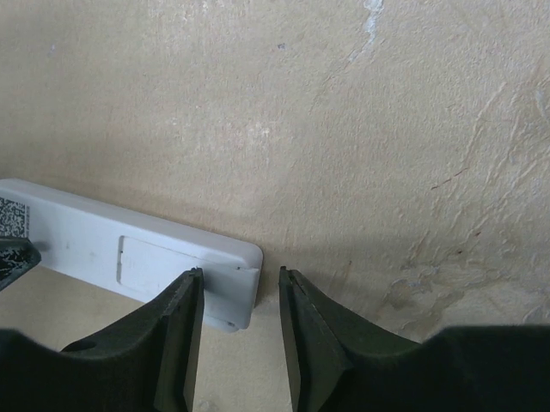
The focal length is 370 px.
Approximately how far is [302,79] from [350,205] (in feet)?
0.174

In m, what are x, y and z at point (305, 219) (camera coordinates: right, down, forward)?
(0.012, 0.006, 0.157)

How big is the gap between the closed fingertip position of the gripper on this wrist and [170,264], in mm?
32

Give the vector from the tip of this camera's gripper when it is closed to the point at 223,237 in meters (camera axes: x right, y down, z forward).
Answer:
(-0.009, -0.014, 0.016)

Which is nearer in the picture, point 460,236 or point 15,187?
point 460,236

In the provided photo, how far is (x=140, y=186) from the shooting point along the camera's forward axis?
0.578 ft

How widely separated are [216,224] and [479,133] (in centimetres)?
10.8

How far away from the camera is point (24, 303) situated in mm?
214

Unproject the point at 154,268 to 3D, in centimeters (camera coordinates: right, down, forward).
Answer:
(-5.2, 2.7, 15.7)

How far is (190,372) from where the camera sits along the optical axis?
121 mm

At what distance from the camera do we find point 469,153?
137 millimetres

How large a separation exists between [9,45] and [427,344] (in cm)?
23.1

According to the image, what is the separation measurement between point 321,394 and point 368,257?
0.078 meters

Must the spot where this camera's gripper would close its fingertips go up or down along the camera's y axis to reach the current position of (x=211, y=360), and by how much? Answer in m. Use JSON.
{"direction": "down", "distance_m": 0.049}

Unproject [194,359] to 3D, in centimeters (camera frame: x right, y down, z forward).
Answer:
(-2.9, 5.5, 13.0)

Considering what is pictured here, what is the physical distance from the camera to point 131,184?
177mm

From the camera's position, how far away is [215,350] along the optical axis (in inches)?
7.15

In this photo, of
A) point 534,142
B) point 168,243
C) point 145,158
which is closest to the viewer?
point 534,142

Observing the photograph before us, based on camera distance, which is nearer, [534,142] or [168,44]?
[534,142]

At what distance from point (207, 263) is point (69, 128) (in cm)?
10.4

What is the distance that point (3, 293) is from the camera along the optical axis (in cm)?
21.8

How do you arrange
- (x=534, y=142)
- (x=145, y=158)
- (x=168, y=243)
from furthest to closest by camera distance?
(x=145, y=158), (x=168, y=243), (x=534, y=142)

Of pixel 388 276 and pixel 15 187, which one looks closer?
pixel 388 276

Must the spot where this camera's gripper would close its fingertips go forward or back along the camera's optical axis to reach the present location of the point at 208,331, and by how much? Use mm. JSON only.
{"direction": "forward", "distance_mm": 34}

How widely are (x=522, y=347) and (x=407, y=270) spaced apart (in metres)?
0.120

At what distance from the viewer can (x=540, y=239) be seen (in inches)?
5.34

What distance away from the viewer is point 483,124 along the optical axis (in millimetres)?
134
